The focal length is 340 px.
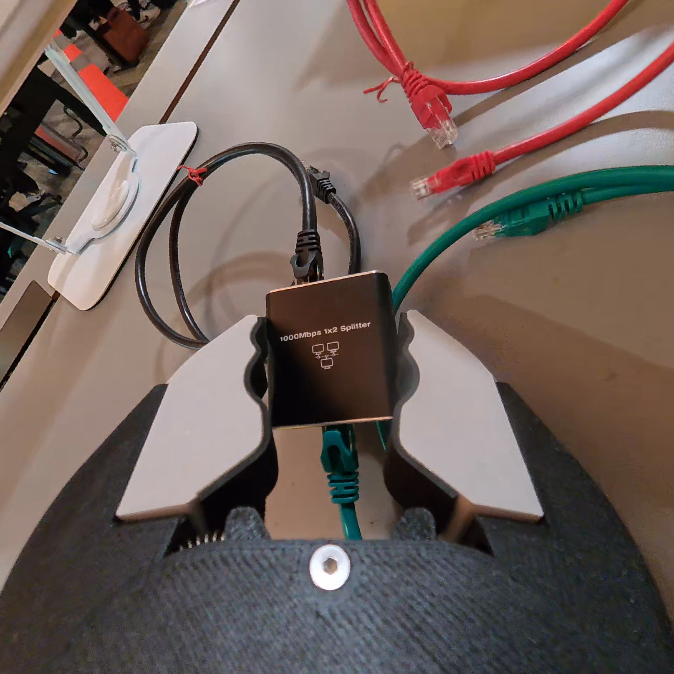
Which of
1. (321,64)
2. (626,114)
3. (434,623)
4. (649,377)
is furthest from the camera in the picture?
(321,64)

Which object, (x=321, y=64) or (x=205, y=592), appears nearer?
(x=205, y=592)

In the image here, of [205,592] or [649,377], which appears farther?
[649,377]

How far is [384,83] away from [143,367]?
0.865 ft

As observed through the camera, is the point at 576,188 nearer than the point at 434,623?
No

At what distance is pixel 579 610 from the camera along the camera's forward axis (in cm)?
4.8

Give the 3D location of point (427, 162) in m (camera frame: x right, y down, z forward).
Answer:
(0.051, -0.097, 0.189)

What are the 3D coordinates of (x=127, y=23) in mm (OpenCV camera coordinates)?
(-2000, -2987, 3219)

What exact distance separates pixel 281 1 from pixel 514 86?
32.7cm

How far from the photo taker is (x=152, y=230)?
22.6 centimetres

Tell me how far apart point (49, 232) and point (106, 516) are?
58.4 centimetres

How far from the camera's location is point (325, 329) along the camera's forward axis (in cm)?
13.2

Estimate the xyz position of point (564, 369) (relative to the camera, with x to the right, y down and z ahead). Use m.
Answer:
(0.084, 0.012, 0.124)

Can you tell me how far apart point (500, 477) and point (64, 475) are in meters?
0.32

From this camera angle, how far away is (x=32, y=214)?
2810 mm

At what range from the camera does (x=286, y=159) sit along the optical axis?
0.18 meters

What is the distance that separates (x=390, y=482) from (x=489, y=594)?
0.100 ft

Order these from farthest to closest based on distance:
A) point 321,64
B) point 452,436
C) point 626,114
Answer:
point 321,64, point 626,114, point 452,436

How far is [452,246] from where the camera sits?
6.45 inches

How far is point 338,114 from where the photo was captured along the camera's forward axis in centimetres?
24.4

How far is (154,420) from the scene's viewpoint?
79 mm

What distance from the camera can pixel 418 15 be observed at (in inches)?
9.35

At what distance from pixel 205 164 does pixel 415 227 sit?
0.464 feet
